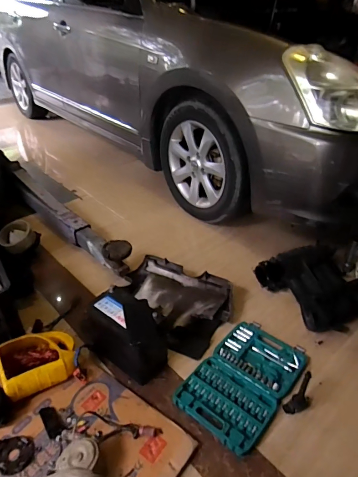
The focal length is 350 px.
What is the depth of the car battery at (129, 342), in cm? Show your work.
Edges: (94, 300), (162, 369)
Physical size ≈ 30.6 cm
Apparent size = √((162 − 94)² + (369 − 300)²) = 97 px
Depth = focal length × physical size / apparent size = 350 × 30.6 / 97 = 110.4 cm
